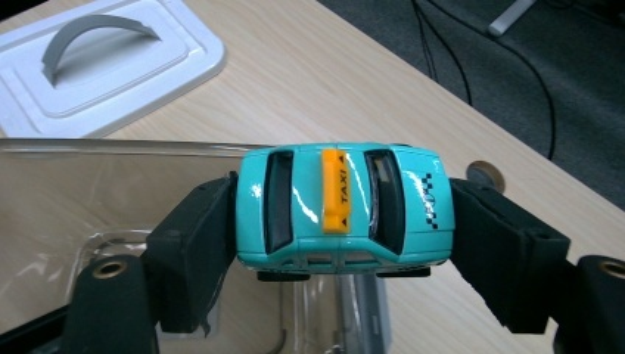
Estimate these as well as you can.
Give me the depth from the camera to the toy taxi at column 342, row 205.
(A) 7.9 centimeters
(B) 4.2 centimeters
(A) 7.9 centimeters
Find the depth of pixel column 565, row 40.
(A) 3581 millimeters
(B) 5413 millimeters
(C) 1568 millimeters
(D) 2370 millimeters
(C) 1568 millimeters
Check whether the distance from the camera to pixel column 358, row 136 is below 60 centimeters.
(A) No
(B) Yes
(B) Yes
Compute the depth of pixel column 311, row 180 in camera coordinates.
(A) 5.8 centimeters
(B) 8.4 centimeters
(B) 8.4 centimeters
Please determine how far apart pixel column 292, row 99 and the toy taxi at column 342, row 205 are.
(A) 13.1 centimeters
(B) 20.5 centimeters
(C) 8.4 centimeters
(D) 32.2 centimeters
(D) 32.2 centimeters
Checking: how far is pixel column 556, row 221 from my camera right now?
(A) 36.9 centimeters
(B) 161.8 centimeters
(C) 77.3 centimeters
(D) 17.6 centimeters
(A) 36.9 centimeters
